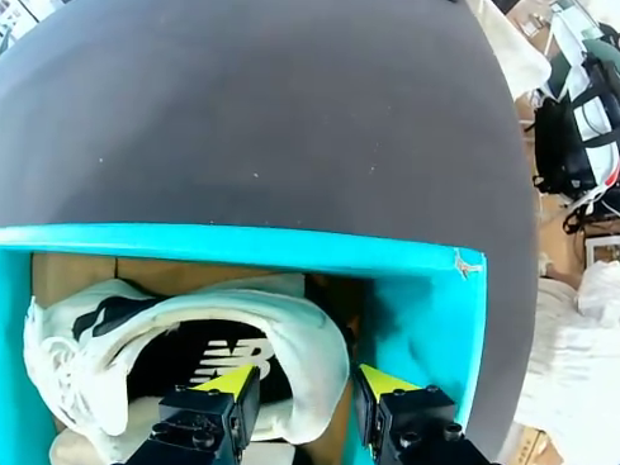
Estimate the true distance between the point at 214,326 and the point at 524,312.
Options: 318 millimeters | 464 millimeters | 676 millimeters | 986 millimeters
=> 318 millimeters
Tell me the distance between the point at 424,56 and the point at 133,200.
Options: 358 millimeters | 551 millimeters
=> 358 millimeters
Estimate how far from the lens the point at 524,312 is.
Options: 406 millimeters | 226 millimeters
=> 226 millimeters
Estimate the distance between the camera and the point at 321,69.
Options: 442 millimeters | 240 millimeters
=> 240 millimeters
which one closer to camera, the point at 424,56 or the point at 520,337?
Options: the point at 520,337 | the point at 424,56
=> the point at 520,337
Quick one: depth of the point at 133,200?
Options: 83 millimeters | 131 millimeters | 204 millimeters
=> 204 millimeters
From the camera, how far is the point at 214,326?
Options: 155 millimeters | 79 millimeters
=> 155 millimeters
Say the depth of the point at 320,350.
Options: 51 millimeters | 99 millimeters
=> 99 millimeters
